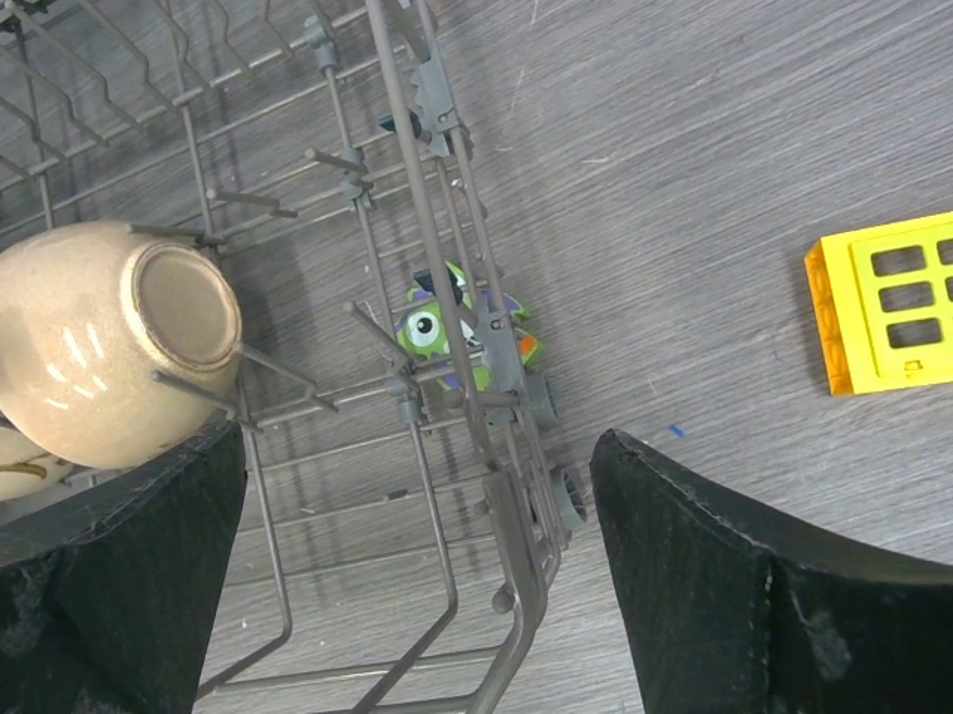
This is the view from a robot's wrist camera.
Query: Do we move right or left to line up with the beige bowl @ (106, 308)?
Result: Left
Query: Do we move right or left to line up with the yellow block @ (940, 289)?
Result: Right
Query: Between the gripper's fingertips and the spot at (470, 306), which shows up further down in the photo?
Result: The gripper's fingertips
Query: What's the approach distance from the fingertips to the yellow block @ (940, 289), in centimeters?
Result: Roughly 9.3 centimeters
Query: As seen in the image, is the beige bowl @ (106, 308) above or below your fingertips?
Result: Above
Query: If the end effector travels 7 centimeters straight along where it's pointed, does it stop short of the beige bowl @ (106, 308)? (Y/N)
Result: Y
